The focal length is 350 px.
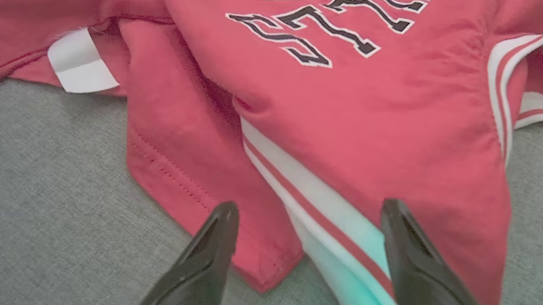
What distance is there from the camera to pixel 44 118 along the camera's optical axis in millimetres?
196

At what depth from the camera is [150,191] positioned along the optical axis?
160mm

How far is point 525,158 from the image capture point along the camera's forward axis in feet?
0.582

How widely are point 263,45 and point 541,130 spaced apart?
16.7 cm

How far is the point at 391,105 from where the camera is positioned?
15.7cm

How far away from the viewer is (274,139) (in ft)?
0.468

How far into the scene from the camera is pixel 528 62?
0.673ft

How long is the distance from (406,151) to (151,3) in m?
0.174

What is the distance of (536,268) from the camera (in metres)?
0.136

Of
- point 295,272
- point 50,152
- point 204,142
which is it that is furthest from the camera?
point 50,152

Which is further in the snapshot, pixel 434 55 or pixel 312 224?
pixel 434 55

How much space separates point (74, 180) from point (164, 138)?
0.048 m

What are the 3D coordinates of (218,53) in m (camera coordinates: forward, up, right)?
(0.172, 0.046, -0.024)

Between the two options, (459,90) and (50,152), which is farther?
(50,152)

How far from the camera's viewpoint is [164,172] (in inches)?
6.36

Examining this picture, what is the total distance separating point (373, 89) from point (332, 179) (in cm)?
6.3

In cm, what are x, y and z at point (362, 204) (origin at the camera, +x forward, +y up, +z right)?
(12.1, -1.8, 3.2)

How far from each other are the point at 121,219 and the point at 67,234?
23 mm

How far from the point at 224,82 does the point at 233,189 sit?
1.88 inches

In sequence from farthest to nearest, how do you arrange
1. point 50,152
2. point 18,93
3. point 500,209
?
point 18,93 → point 50,152 → point 500,209

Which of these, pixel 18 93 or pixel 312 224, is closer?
pixel 312 224

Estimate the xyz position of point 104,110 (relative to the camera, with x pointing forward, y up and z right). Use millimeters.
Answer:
(199, 22, -88)

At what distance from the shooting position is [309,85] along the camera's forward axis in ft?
0.544
